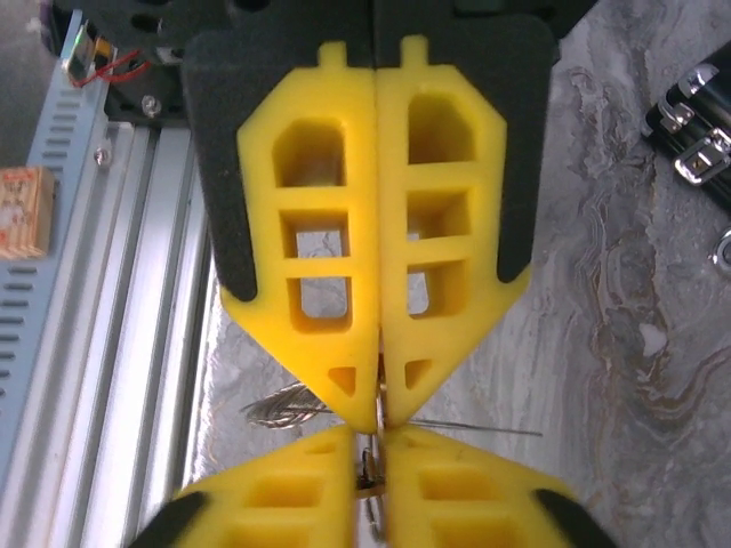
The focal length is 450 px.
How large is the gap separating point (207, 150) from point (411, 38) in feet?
0.11

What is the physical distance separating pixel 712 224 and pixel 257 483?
1.235ft

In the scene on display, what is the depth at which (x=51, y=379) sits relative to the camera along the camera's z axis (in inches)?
10.51

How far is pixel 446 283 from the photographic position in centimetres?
8.5

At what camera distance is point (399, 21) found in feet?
0.21

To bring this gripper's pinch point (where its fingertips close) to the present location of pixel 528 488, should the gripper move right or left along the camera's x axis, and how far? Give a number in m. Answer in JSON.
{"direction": "right", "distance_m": 0.022}

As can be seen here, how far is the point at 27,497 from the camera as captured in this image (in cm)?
24.6

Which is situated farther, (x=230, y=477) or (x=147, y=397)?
(x=147, y=397)

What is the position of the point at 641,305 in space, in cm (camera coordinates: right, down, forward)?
(18.6, 2.1, 30.0)

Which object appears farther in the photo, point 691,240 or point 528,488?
point 691,240

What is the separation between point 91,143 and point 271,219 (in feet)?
1.06

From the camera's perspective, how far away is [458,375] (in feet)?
0.92

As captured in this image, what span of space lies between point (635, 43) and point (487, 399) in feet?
1.08

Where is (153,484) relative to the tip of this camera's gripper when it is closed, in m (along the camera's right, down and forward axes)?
(-0.123, 0.085, 0.159)

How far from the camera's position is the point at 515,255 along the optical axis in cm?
7.6

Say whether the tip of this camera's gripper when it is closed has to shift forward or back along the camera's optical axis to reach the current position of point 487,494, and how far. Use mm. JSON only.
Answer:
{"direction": "back", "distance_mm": 29}

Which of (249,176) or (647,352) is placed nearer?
(249,176)

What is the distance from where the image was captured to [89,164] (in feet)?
1.03

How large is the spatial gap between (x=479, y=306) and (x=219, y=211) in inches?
1.80

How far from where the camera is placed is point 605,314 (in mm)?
296

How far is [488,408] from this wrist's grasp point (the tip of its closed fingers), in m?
0.20

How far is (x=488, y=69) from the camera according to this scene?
66 millimetres

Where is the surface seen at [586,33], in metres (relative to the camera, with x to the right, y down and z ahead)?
(0.187, -0.206, 0.376)

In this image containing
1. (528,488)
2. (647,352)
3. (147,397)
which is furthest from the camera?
(647,352)

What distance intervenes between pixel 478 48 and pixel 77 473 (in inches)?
11.77

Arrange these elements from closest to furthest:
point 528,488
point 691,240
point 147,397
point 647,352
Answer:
point 528,488 < point 147,397 < point 647,352 < point 691,240

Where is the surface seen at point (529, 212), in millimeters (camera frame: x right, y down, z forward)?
(27, -10, 74)
